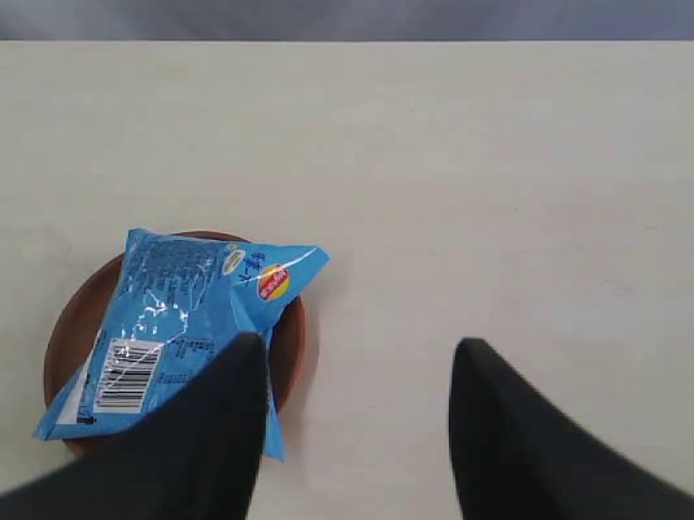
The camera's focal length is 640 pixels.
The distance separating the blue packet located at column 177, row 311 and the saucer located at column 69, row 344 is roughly 3.2 inches.
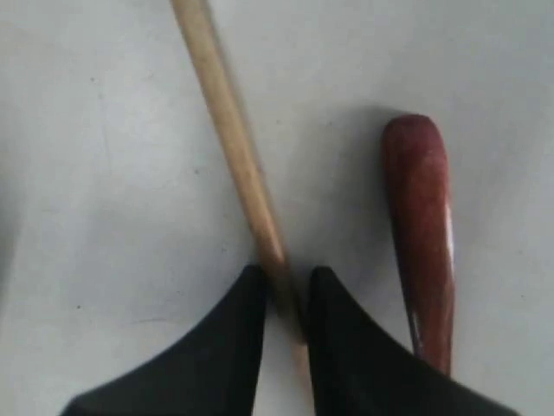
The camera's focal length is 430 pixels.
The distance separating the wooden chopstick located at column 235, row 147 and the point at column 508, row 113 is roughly 2.8 inches.
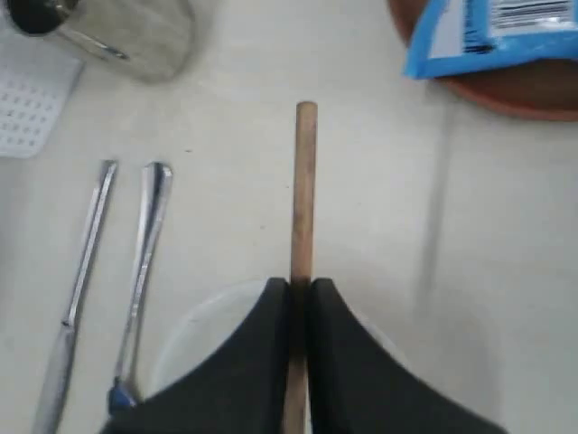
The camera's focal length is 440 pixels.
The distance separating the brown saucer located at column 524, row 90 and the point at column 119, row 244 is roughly 9.4 inches.
